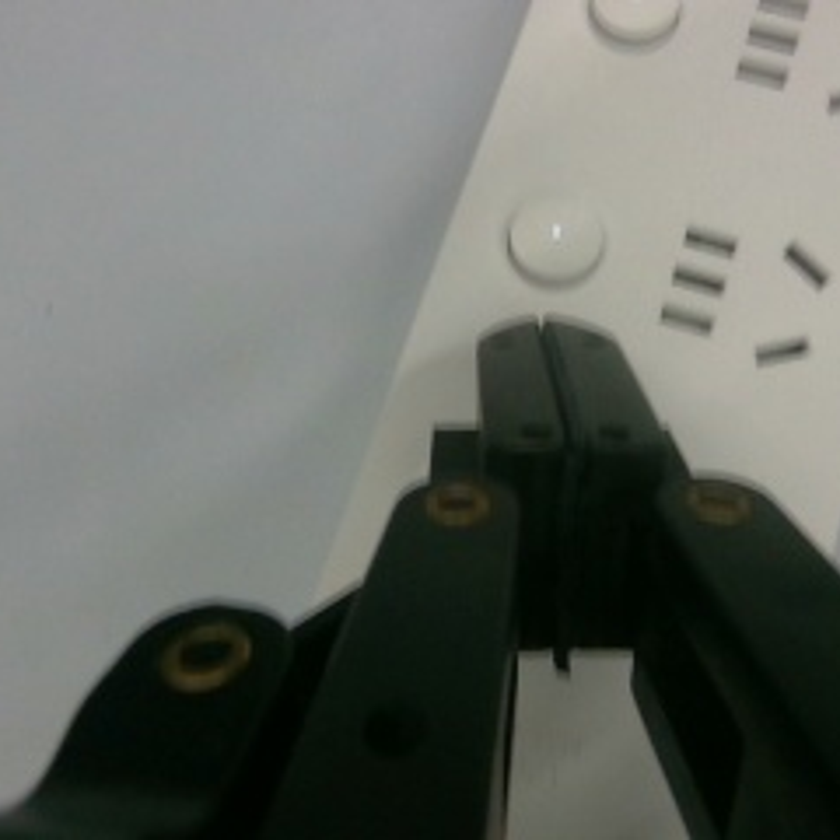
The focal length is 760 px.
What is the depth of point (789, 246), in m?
0.119
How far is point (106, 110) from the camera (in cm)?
17.2
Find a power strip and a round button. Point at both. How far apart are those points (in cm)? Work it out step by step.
Power strip: pixel (691, 208), depth ≈ 12.1 cm
Round button: pixel (554, 236), depth ≈ 12.1 cm
Difference across the image ≈ 2.2 cm
Depth difference = 12.1 - 12.1 = 0.0 cm
Total distance = √(difference across the image² + depth difference²) = √(2.2² + 0.0²) = 2.2 cm
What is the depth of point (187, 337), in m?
0.158
